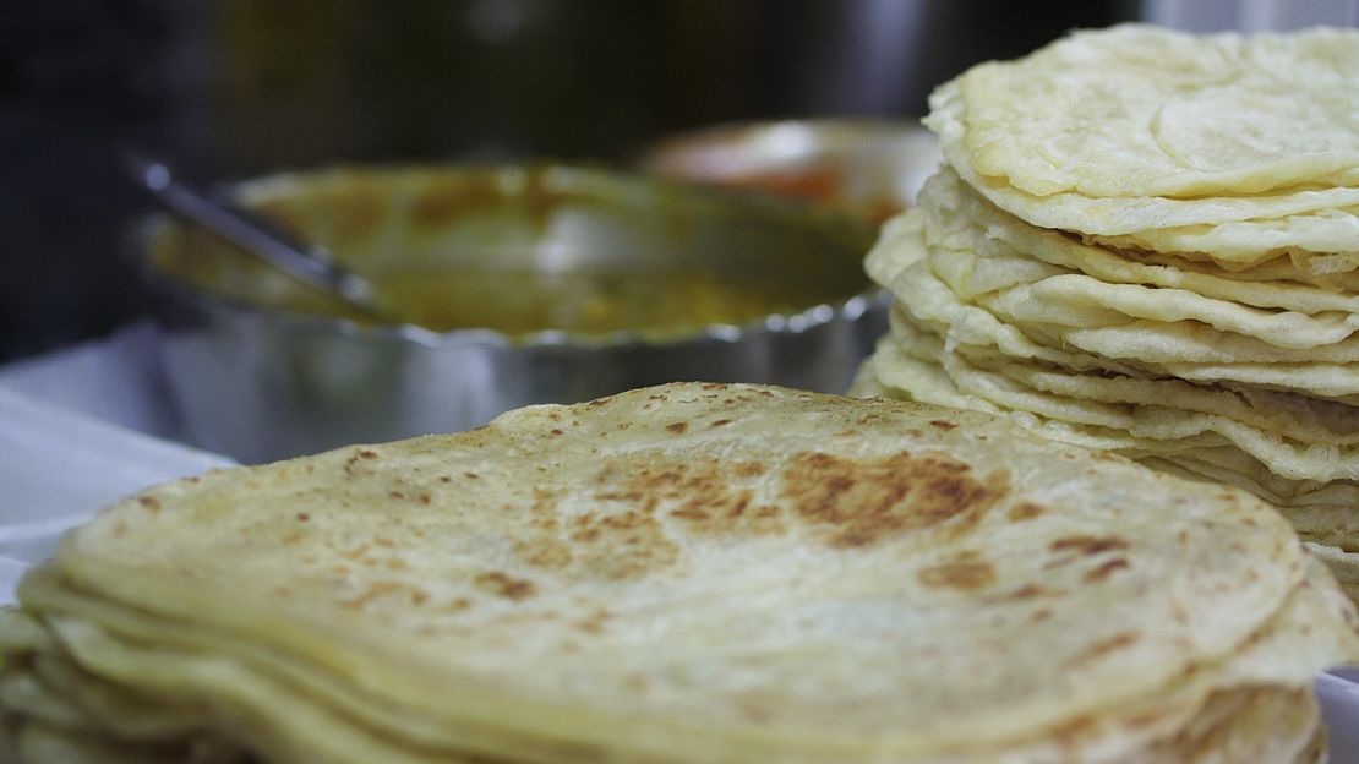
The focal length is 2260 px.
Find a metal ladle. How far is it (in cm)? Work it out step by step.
Position in the image: (254, 235)
Edges: (123, 157), (383, 311)
Size in pixels = sqrt((383 - 123)^2 + (311 - 157)^2) = 302 px
Physical size: about 10.1 cm
Distance from the camera = focal length * physical size / size in pixels = 2260 * 10.1 / 302 = 75.6 cm
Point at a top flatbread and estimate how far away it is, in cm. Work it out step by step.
Position in the image: (716, 574)
Edges: (22, 593), (1344, 631)
Size in pixels = sqrt((1344 - 22)^2 + (631 - 593)^2) = 1323 px
Physical size: about 24.5 cm
Distance from the camera = focal length * physical size / size in pixels = 2260 * 24.5 / 1323 = 41.9 cm
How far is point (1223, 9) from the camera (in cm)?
94.7
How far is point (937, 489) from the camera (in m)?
0.44
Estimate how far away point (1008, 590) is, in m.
0.41
